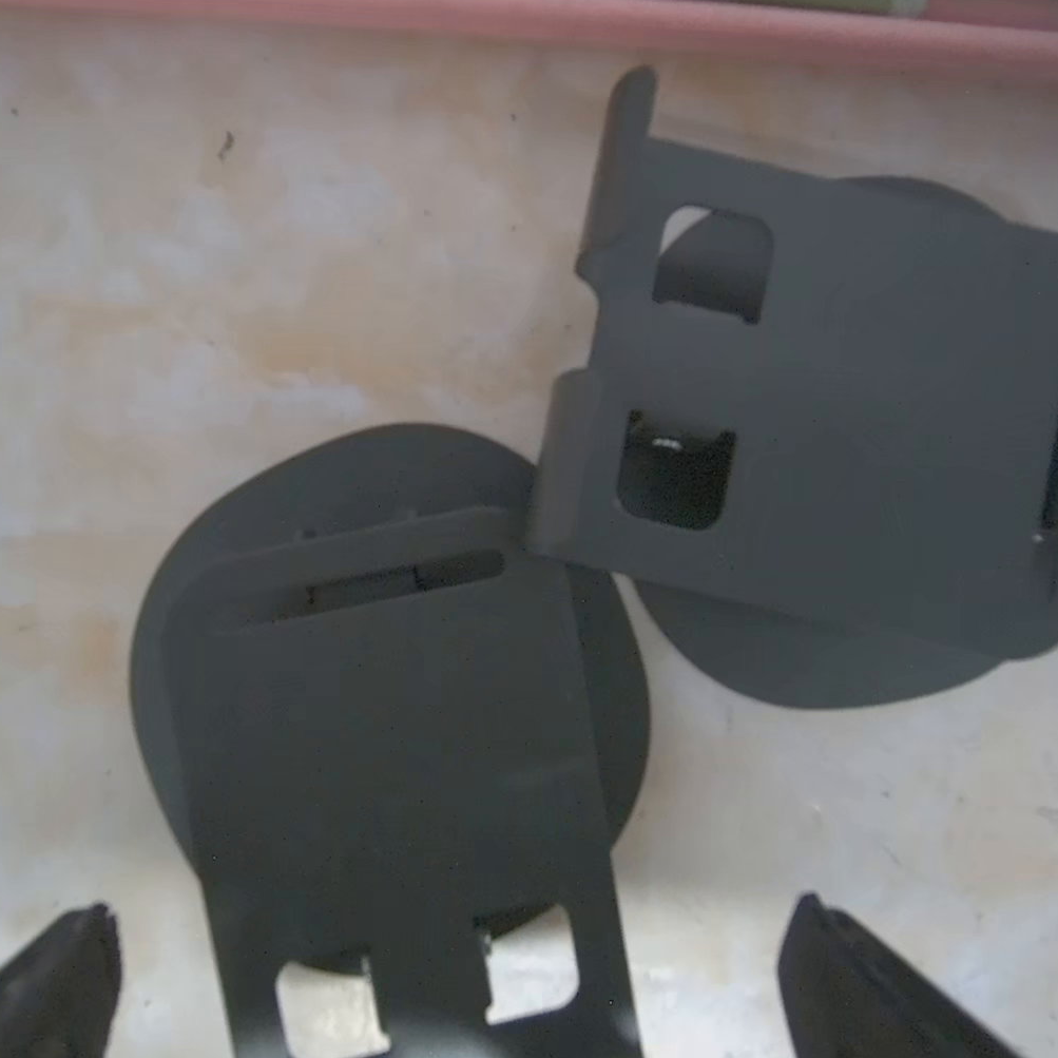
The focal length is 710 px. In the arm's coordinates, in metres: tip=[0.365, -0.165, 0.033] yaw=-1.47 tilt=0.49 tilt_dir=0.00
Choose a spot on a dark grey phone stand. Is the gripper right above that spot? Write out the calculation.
Dark grey phone stand: at (832, 443)
Going straight down, the gripper lands at: (432, 931)
Offset right in the picture ≈ 0.057 m
Offset up in the picture ≈ 0.063 m
Picture right, in the arm's axes = (cos(yaw), sin(yaw)) = (cos(-1.47), sin(-1.47)) = (0.101, -0.995)
Picture up, in the arm's axes = (-sin(yaw), cos(yaw)) = (0.995, 0.101)
Move = offset right × picture right + offset up × picture up = 0.057 × (0.101, -0.995) + 0.063 × (0.995, 0.101) = (0.068, -0.050) m
Goal = tip + move = (0.365, -0.165) + (0.068, -0.050) = (0.433, -0.215) m
Length of the move = √(0.068² + (-0.050)²) = 0.084 m
Lined up (within 0.02 m)? 0.084 ≥ 0.02, so no
